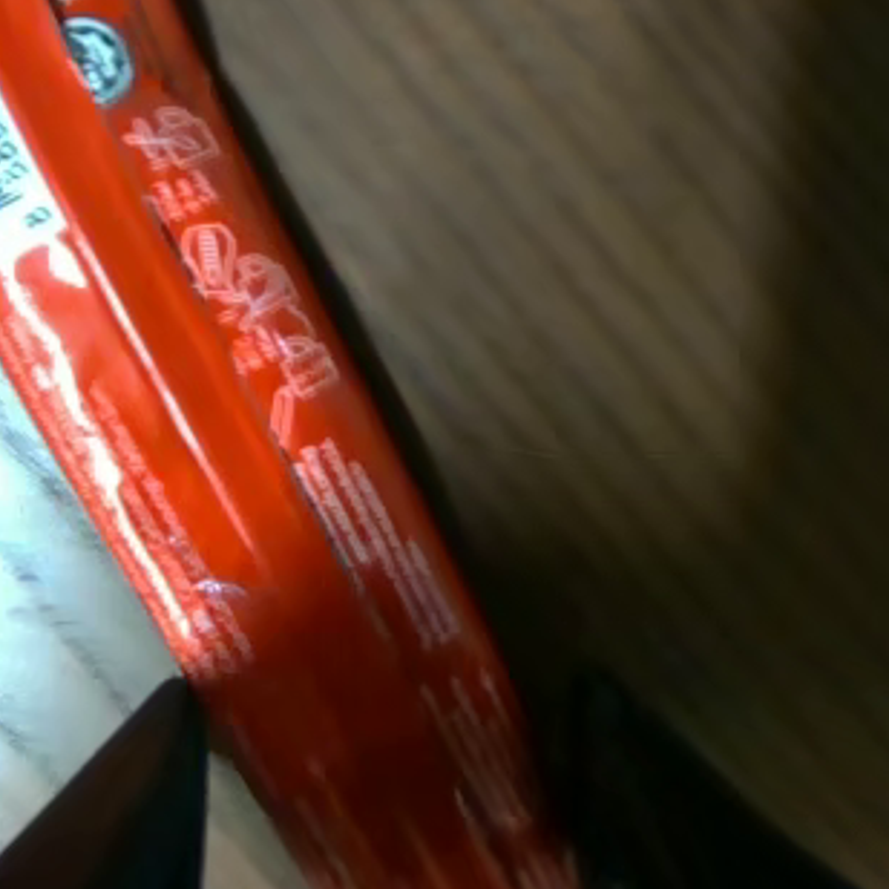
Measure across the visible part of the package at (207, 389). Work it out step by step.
Physical span ≈ 2.8 cm
Edges: (68, 474), (327, 318)
Apparent span = √((327 − 68)² + (474 − 318)²) = 302 px
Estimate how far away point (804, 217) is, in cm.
9.2
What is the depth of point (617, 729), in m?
0.077
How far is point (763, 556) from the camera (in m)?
0.098
